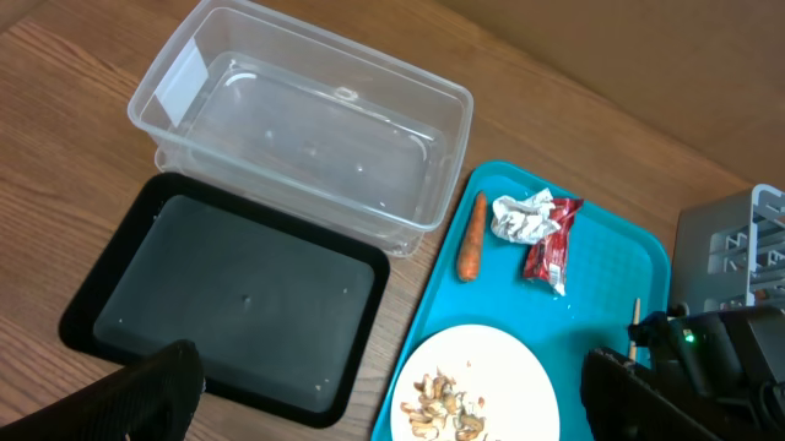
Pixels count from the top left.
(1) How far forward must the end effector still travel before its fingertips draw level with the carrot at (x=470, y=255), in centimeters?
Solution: 33.7
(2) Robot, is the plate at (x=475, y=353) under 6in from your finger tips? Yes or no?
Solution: no
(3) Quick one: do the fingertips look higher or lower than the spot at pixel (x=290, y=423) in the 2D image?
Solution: higher
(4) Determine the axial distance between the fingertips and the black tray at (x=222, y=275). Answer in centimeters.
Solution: 28.6
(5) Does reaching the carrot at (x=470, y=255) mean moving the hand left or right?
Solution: right
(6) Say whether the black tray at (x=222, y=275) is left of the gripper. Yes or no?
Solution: yes
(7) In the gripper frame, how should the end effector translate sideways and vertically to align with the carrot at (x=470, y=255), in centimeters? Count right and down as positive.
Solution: (9.0, 17.1)
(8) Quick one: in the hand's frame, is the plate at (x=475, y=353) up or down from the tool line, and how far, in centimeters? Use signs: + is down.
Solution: 26.1
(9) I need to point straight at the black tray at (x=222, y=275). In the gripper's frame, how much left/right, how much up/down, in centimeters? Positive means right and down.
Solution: (-18.4, 16.6)
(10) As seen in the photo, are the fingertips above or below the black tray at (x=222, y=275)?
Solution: below
